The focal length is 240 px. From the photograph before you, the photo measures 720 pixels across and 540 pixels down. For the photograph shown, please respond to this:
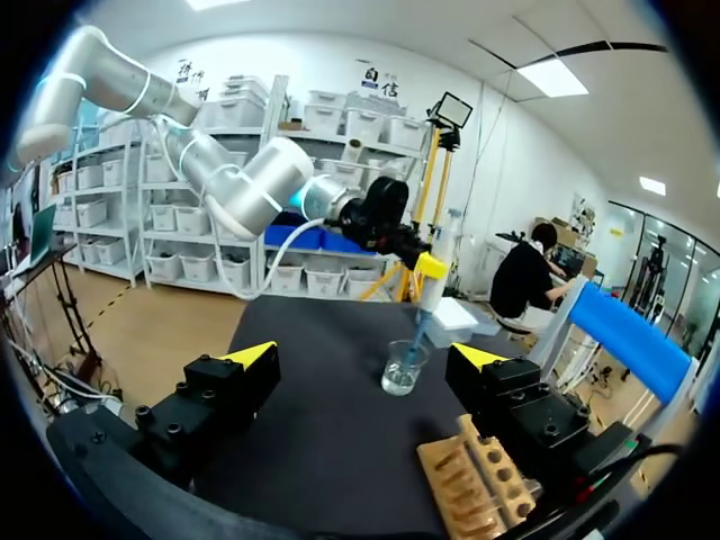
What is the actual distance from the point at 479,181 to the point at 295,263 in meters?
2.145

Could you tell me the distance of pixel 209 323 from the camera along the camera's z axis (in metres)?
1.438

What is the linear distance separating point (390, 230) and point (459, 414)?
332mm

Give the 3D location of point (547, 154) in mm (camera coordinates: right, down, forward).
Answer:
(2632, -1565, 2402)

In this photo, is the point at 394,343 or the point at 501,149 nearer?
the point at 394,343

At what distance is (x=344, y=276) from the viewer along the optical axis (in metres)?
1.951

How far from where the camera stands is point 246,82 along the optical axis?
117.2cm

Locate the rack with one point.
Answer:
[473, 485]

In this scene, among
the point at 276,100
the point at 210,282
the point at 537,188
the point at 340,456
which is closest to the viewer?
the point at 340,456

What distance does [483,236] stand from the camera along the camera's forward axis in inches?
102.52

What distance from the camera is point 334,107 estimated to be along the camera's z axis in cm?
146.2

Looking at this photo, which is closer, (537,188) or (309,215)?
(309,215)

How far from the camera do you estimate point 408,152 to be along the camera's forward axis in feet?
5.289

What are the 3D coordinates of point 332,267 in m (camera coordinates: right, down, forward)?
(-0.281, 0.035, 2.047)

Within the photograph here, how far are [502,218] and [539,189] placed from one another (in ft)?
2.904

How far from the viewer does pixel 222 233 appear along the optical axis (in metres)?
1.551

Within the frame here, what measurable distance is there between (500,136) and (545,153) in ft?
3.202

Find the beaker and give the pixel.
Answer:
(404, 367)

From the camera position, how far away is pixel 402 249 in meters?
0.310
